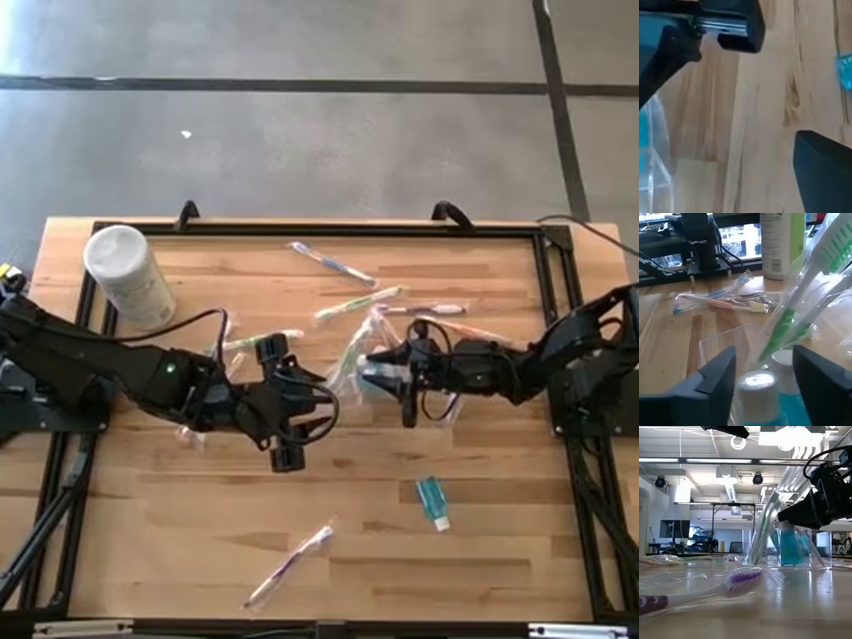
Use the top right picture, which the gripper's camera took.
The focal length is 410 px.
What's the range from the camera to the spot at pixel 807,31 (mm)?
~418 millimeters

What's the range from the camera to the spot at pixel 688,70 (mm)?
~401 millimeters

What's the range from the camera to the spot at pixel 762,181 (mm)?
~347 millimeters

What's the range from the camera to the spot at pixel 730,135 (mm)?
~367 millimeters

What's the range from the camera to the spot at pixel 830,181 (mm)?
~92 millimeters

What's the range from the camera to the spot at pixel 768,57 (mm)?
~405 millimeters

